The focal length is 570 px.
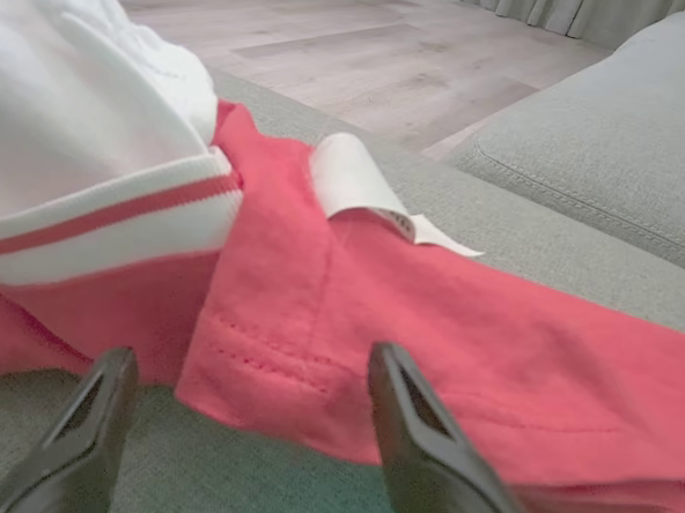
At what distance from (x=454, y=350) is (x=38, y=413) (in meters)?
0.113

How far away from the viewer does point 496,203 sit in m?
0.350

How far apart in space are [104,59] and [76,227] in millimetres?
34

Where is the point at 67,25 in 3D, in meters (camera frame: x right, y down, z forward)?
(-0.056, -0.047, 0.113)

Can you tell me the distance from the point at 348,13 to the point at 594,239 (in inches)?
98.91

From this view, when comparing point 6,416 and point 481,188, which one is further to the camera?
point 481,188

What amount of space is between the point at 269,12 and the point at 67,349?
2.395 meters

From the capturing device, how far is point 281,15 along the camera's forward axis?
2325 millimetres

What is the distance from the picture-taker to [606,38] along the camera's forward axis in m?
3.322

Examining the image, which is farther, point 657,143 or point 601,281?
point 657,143

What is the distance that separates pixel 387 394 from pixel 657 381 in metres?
0.162

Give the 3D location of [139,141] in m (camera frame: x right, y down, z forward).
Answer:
(-0.040, -0.023, 0.111)

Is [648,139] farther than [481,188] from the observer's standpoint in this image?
Yes

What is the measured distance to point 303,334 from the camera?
4.14 inches

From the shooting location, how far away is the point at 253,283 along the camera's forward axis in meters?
0.107

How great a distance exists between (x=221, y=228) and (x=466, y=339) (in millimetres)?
59

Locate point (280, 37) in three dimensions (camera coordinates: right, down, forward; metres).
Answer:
(-0.222, -0.761, 2.062)

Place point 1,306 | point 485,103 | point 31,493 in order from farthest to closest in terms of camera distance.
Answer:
point 485,103 → point 1,306 → point 31,493

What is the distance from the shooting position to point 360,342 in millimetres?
111

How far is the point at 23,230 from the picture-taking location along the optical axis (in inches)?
4.42

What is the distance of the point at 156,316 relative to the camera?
0.405 feet

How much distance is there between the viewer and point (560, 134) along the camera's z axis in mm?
589

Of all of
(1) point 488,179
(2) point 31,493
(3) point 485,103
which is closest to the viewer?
(2) point 31,493
